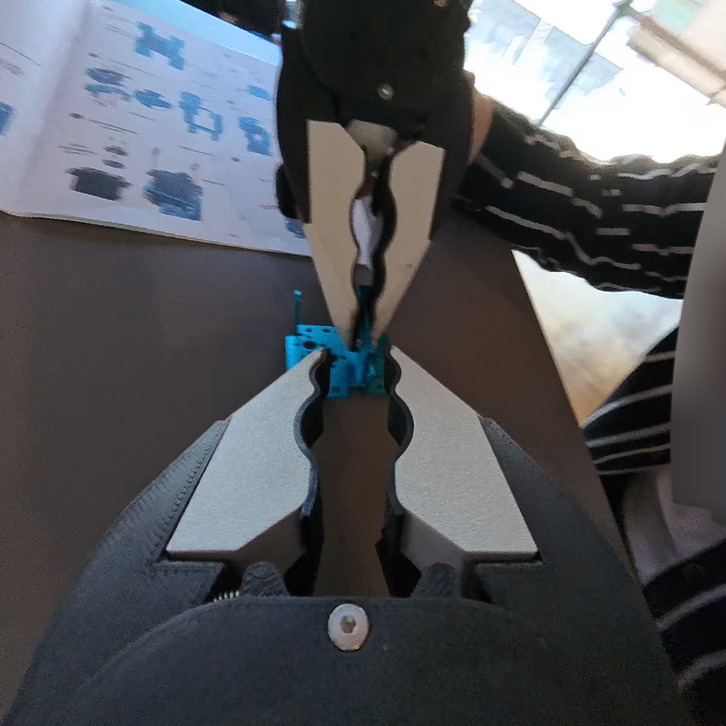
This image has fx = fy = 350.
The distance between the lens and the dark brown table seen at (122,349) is 16 cm.
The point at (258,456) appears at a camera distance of 8 cm.
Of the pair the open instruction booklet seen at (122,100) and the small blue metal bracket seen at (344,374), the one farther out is the open instruction booklet.
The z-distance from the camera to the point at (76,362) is 15 cm.
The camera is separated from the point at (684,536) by 28 cm.
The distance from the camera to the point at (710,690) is 24 cm.
